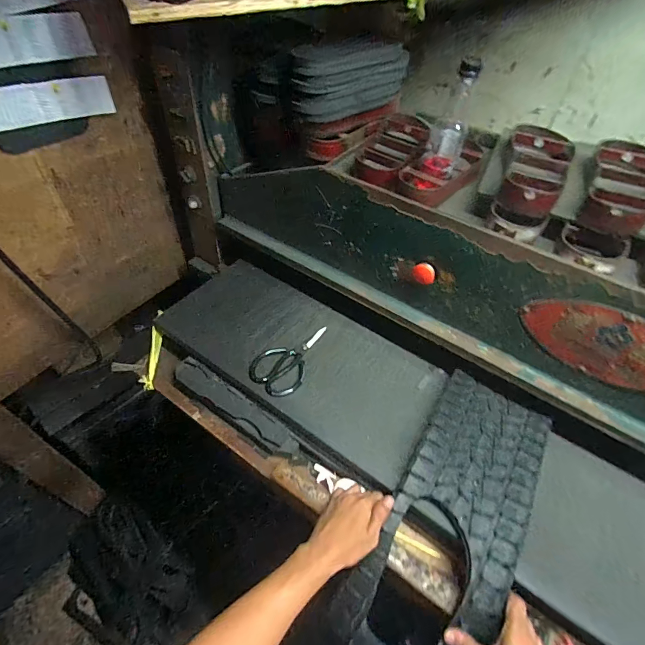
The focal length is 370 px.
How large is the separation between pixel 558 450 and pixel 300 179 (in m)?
0.66

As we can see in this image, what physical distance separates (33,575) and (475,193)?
1.57 metres

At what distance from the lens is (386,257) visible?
688 mm

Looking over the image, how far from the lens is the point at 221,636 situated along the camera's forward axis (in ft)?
1.29

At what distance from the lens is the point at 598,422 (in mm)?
596

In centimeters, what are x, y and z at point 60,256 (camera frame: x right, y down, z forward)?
(-57.0, -14.5, 79.8)

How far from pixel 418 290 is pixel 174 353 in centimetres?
52.0

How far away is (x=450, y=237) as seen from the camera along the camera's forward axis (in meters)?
0.59

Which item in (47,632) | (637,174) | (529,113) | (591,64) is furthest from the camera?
(529,113)

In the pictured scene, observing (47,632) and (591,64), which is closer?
(47,632)

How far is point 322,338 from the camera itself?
30.68 inches

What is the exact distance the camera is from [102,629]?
3.775 ft

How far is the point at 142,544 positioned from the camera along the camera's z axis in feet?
4.14

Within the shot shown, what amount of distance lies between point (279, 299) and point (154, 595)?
1116 mm

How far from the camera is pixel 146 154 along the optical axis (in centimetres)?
84.7

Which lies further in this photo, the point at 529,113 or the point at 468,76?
the point at 529,113

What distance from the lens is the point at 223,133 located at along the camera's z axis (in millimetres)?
781

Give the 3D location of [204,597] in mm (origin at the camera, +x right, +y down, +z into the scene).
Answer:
(-396, 921, 1229)

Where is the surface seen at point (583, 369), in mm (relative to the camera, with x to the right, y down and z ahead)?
(416, 76, 583)

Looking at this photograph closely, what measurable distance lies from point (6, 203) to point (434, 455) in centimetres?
87.8

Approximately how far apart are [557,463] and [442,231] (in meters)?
0.43

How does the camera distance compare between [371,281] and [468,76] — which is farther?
[371,281]

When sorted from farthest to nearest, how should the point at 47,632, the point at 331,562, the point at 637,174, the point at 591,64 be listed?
1. the point at 591,64
2. the point at 47,632
3. the point at 637,174
4. the point at 331,562
